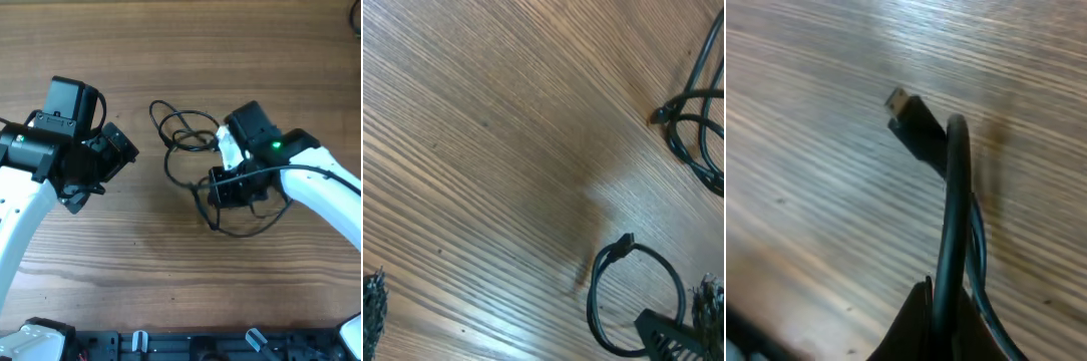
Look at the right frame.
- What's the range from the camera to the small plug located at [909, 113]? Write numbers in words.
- eleven centimetres
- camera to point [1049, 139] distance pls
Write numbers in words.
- thirteen centimetres
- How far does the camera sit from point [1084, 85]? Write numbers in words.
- eleven centimetres
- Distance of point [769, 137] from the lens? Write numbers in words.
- twenty-two centimetres
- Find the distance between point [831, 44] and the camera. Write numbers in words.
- seventeen centimetres
